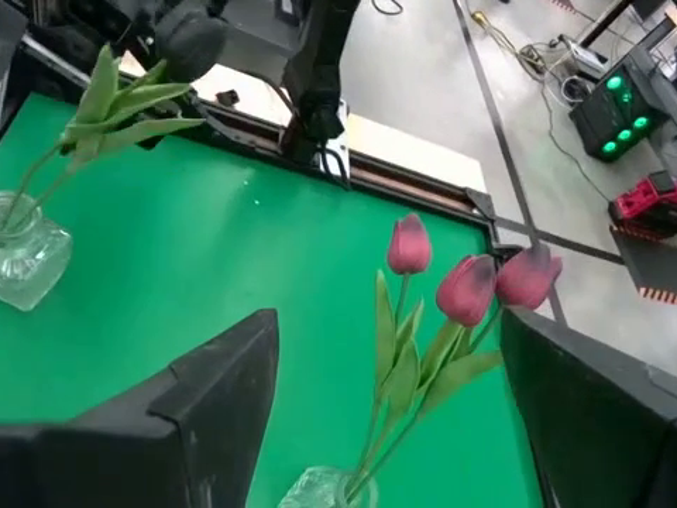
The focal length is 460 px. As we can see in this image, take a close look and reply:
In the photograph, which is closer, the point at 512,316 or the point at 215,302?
the point at 512,316

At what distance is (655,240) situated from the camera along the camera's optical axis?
9.528ft

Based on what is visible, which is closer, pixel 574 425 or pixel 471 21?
pixel 574 425

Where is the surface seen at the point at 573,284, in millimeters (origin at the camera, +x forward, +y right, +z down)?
(2304, 1191, 153)

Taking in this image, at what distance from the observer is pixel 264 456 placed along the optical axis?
477 mm

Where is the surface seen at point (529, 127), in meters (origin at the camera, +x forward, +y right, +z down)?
(3.042, 1.281, -0.846)

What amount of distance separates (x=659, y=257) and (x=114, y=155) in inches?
125.68

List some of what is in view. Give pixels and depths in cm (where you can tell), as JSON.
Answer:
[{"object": "mauve-pink tulips", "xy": [468, 282], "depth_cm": 29.7}, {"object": "clear glass vase", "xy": [325, 488]}]

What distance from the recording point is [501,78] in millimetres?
3267

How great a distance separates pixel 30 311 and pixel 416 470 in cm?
45.3

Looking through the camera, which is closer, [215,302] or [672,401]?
[672,401]

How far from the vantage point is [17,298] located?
40.5 centimetres

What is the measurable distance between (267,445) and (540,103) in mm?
3502

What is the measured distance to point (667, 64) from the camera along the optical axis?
314.1 centimetres

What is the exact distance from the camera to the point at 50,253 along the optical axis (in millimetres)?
405

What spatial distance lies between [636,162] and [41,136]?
3.85 meters

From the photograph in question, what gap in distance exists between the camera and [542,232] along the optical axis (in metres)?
2.44

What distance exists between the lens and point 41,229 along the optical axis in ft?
1.32
